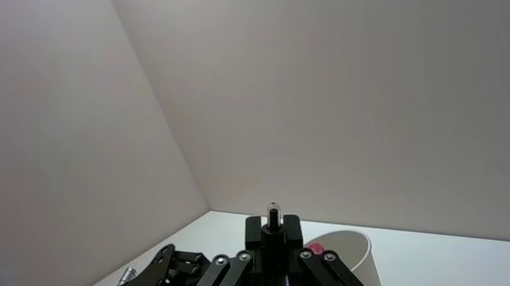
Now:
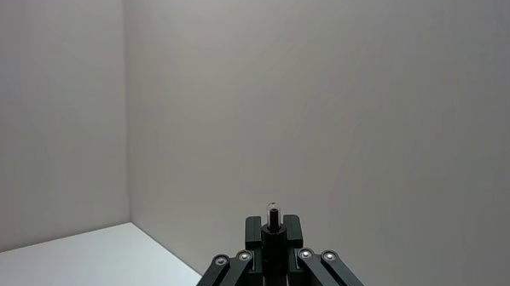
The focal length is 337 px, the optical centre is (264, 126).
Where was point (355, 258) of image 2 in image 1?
[401, 124]
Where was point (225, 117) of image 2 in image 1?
[249, 73]
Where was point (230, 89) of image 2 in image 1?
[243, 46]
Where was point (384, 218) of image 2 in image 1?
[409, 76]
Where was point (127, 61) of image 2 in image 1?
[149, 76]
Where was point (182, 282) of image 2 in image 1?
hidden
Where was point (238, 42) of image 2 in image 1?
[232, 3]
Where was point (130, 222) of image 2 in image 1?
[210, 210]
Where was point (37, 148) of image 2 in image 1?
[110, 175]
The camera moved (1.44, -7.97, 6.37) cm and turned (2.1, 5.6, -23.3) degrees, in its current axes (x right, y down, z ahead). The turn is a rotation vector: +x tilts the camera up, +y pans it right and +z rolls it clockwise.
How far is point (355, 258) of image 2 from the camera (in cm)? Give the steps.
Same point in image 1: (401, 124)
Lens distortion: small
Corrected for the turn = (401, 124) rotated by (-2.1, -5.6, 23.3) degrees = (353, 182)
Shift in y = 182 − 258 = -76 px
Pixels from centre = 182 − 126 = 56 px
Depth = (focal length × move down − pixels from centre × move ahead) ÷ shift = (337 × (-7.97) − 56 × 6.37) ÷ (-76) = (-2685.89 − 356.72) ÷ (-76) = -3042.61 ÷ (-76) = 40.0 cm
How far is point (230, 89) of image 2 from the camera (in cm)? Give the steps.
Same point in image 1: (243, 46)
Lens distortion: small
Corrected for the turn = (243, 46) rotated by (-2.1, -5.6, 23.3) degrees = (242, 50)
Shift in y = 50 − 89 = -39 px
Pixels from centre = 50 − 126 = -76 px
Depth = (focal length × move down − pixels from centre × move ahead) ÷ shift = (337 × (-7.97) − (-76) × 6.37) ÷ (-39) = (-2685.89 − (-484.12)) ÷ (-39) = -2201.77 ÷ (-39) = 56.5 cm
